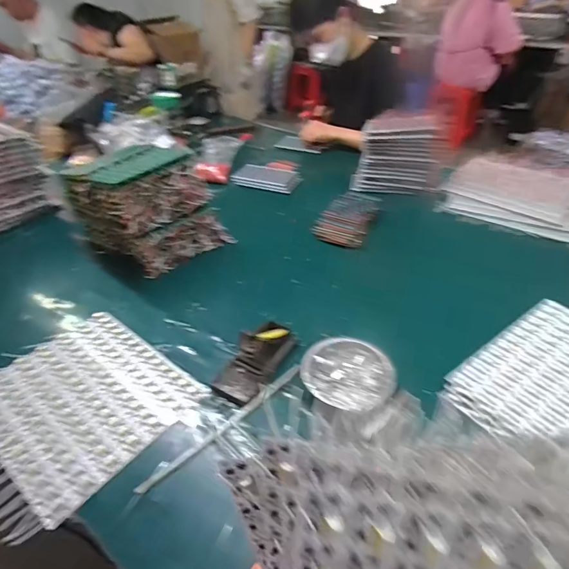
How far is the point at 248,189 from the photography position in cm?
111.9

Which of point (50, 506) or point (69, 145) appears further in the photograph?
point (69, 145)

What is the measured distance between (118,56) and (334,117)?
42.16 inches

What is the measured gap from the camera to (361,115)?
4.546 ft

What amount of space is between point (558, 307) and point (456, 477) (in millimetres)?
647

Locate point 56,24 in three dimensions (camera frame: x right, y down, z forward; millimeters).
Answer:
(-1214, -1385, 2085)

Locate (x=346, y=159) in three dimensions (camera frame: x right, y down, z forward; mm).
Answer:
(207, -418, 1309)

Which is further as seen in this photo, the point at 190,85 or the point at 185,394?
the point at 190,85

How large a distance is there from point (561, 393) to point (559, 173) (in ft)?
2.488

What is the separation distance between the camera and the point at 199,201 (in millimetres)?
833

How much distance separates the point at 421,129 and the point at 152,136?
773 mm

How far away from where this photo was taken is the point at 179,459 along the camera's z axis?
51.3 cm

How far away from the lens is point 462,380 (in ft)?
1.864

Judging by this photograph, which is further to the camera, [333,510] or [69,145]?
[69,145]

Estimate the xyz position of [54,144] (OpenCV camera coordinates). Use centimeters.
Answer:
(-63.9, -38.9, 108.8)

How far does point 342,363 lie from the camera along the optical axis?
0.622 metres

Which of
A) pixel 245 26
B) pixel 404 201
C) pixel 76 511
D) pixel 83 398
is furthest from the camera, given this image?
pixel 245 26

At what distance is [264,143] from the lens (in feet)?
4.330

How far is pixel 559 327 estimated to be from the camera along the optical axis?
64.5 cm

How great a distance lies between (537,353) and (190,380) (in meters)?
0.536

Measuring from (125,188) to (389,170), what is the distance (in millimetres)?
686

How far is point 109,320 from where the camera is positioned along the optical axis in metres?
0.695

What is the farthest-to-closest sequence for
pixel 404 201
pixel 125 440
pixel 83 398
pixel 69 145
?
pixel 69 145 > pixel 404 201 > pixel 83 398 > pixel 125 440
